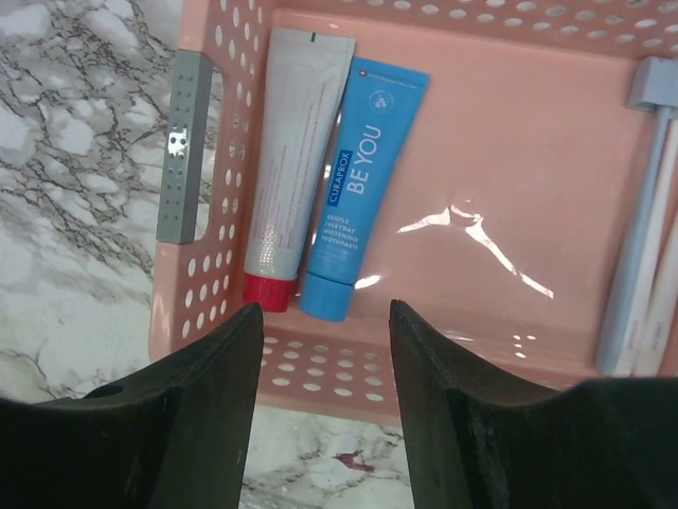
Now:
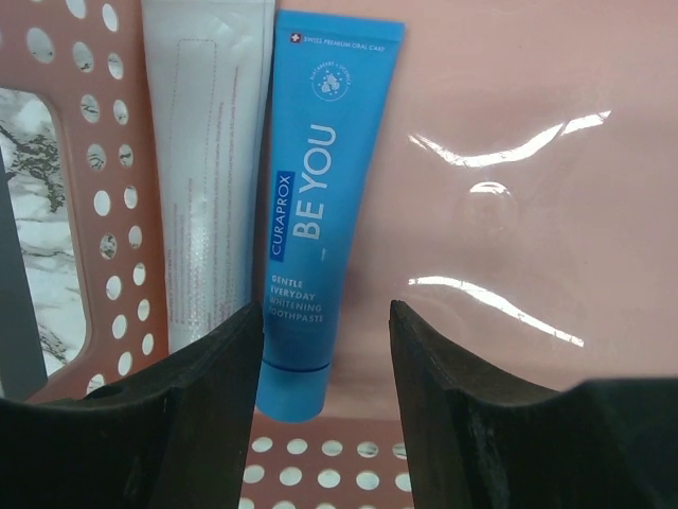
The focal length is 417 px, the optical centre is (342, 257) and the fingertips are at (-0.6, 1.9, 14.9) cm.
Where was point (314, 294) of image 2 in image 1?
[354, 229]
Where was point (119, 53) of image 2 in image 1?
[255, 64]
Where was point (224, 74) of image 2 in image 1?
[315, 87]
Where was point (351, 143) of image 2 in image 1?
[389, 140]
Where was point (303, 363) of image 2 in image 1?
[339, 276]
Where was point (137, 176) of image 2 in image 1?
[247, 139]
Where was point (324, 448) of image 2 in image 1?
[341, 354]
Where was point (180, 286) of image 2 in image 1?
[265, 213]
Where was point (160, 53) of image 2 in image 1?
[276, 70]
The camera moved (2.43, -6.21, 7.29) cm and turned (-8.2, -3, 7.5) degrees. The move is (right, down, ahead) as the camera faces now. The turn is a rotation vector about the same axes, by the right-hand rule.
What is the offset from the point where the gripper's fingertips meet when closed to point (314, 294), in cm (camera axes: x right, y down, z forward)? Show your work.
In image 1: (354, 229)
Lens distortion: small
Without the rotation = (354, 229) rotated by (8.2, 3, -7.5) degrees = (369, 165)
Parallax in y = 165 - 294 = -129 px
Pixels from centre = 165 - 257 = -92 px
Depth = (focal length * move down - pixels from centre * move ahead) / parallax = (417 * (-6.21) - (-92) * 7.29) / (-129) = (-2589.57 - (-670.68)) / (-129) = -1918.89 / (-129) = 14.9 cm
Right of the camera = (x - centre x) * depth / focal length = (314 - 342) * 14.9 / 417 = -1.0 cm
Down from the camera = (y - centre y) * depth / focal length = (294 - 257) * 14.9 / 417 = 1.3 cm
Offset = (right, down, depth) - fingertips = (-1.0, 1.3, 14.9) - (-0.6, 1.9, 14.9) = (-0.4, -0.6, 0.0) cm
Would closing now pinch that exact spot? yes
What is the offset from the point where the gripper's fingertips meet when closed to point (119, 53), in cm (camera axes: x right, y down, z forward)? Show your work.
In image 1: (255, 64)
Lens distortion: small
Without the rotation = (255, 64) rotated by (8.2, 3, -7.5) degrees = (242, 2)
Parallax in x = 242 - 119 = 123 px
Pixels from centre = 242 - 342 = -100 px
Depth = (focal length * move right - pixels from centre * move ahead) / parallax = (417 * 2.43 - (-100) * 7.29) / 123 = (1013.31 - (-729)) / 123 = 1742.31 / 123 = 14.2 cm
Right of the camera ≈ -7.8 cm
Down from the camera ≈ -7.0 cm
Offset = (right, down, depth) - fingertips = (-7.8, -7.0, 14.2) - (-0.6, 1.9, 14.9) = (-7.2, -8.9, -0.7) cm
Would closing now pinch that exact spot? no
